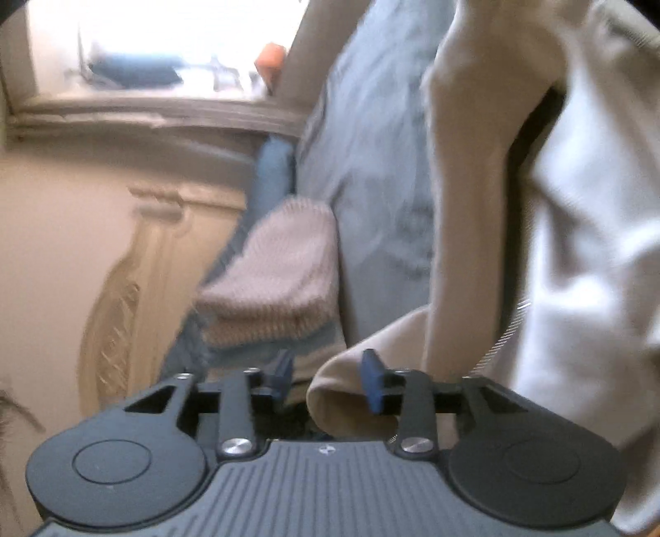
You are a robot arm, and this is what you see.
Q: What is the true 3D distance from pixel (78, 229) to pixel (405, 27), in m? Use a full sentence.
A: The 3D distance between pixel (78, 229) and pixel (405, 27) comes to 1.71 m.
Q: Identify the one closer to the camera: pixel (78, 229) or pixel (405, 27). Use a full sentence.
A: In the depth comparison of pixel (78, 229) and pixel (405, 27), the closer one is pixel (405, 27).
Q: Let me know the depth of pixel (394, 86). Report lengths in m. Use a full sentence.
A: The camera is separated from pixel (394, 86) by 0.41 m.
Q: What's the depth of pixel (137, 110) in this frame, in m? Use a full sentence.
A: The distance from the camera to pixel (137, 110) is 1.33 m.
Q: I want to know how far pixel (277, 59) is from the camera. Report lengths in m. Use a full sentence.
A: Pixel (277, 59) sits 1.38 m from the camera.
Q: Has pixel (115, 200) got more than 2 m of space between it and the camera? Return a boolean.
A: false
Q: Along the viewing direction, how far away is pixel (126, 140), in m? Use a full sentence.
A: From the lens, pixel (126, 140) is about 1.51 m away.
